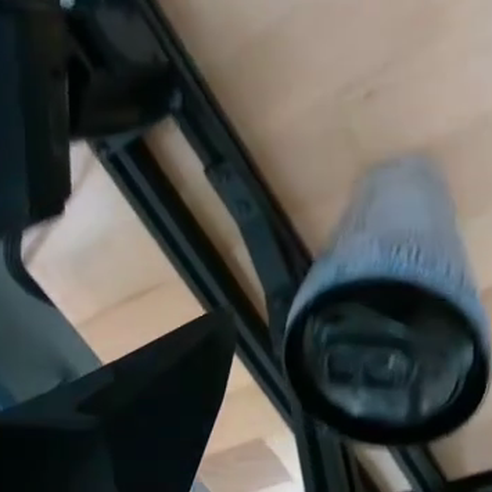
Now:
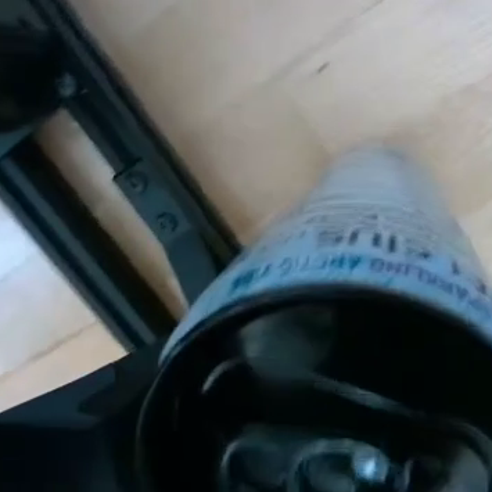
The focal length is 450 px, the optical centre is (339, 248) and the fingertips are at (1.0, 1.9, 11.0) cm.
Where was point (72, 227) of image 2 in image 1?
[166, 204]
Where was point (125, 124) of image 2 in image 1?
[216, 131]
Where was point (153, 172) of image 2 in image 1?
[234, 168]
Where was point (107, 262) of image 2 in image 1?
[190, 232]
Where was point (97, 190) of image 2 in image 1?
[183, 177]
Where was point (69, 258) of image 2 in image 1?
[161, 227]
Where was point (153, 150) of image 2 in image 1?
[235, 151]
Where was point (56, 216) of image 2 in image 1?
[154, 195]
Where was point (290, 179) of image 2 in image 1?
[335, 175]
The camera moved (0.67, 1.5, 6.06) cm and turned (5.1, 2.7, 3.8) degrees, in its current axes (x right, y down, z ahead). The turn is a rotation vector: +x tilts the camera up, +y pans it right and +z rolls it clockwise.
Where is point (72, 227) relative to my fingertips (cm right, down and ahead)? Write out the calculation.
In image 1: (166, 204)
Lens distortion: small
Without the rotation = (166, 204) rotated by (-5.1, -2.7, -3.8) degrees = (141, 256)
Parallax in x = 141 - 72 = 69 px
Pixels from centre = 141 - 339 = -198 px
Depth = (focal length * move right - pixels from centre * move ahead) / parallax = (450 * 0.67 - (-198) * 6.06) / 69 = (301.5 - (-1199.88)) / 69 = 1501.38 / 69 = 21.8 cm
Right of the camera = (x - centre x) * depth / focal length = (72 - 339) * 21.8 / 450 = -12.9 cm
Down from the camera = (y - centre y) * depth / focal length = (227 - 248) * 21.8 / 450 = -1.0 cm
From the fingertips = (right, down, depth) - fingertips = (-12.9, -1.0, 21.8) - (1.0, 1.9, 11.0) = (-13.9, -2.9, 10.8) cm
If I closed now, would that point be between the fingertips? no
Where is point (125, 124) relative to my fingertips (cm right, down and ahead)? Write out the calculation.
In image 1: (216, 131)
Lens distortion: small
Without the rotation = (216, 131) rotated by (-5.1, -2.7, -3.8) degrees = (189, 181)
Parallax in x = 189 - 125 = 64 px
Pixels from centre = 189 - 339 = -150 px
Depth = (focal length * move right - pixels from centre * move ahead) / parallax = (450 * 0.67 - (-150) * 6.06) / 64 = (301.5 - (-909)) / 64 = 1210.5 / 64 = 18.9 cm
Right of the camera = (x - centre x) * depth / focal length = (125 - 339) * 18.9 / 450 = -9.0 cm
Down from the camera = (y - centre y) * depth / focal length = (124 - 248) * 18.9 / 450 = -5.2 cm
From the fingertips = (right, down, depth) - fingertips = (-9.0, -5.2, 18.9) - (1.0, 1.9, 11.0) = (-10.0, -7.1, 7.9) cm
If I closed now, would that point be between the fingertips? no
